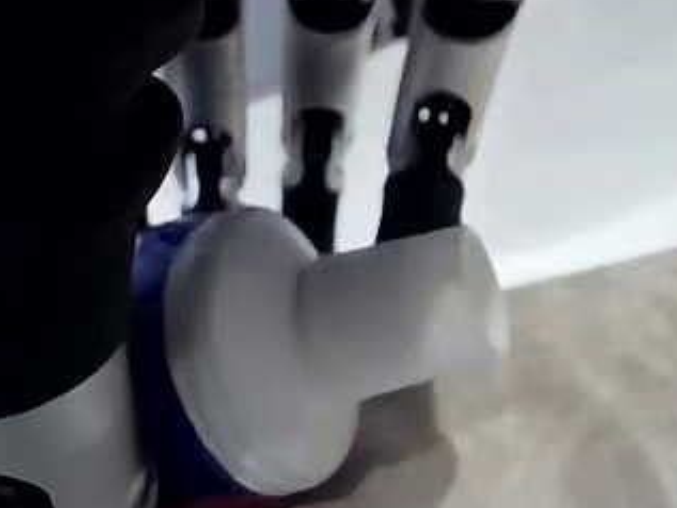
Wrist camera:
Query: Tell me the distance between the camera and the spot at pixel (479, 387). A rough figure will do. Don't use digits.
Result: ninety-seven millimetres
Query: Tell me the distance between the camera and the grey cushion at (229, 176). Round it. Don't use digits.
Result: can't see any grey cushion
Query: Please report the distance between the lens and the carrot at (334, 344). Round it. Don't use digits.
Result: can't see any carrot
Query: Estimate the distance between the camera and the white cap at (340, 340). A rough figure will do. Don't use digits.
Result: eighty-seven millimetres
